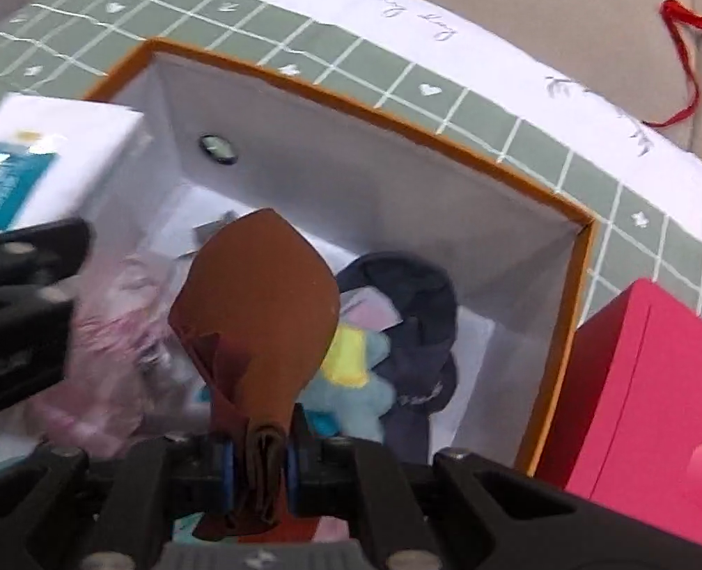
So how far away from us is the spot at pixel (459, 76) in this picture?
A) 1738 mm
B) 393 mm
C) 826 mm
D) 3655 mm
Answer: B
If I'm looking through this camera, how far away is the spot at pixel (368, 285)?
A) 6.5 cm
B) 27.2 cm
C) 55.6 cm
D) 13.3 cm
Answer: B
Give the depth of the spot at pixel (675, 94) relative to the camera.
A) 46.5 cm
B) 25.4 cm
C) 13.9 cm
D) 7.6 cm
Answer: A
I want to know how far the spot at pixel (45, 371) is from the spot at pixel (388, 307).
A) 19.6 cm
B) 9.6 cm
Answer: A
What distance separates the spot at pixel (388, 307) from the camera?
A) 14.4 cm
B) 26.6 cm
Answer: B
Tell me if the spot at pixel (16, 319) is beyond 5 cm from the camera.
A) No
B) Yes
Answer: B
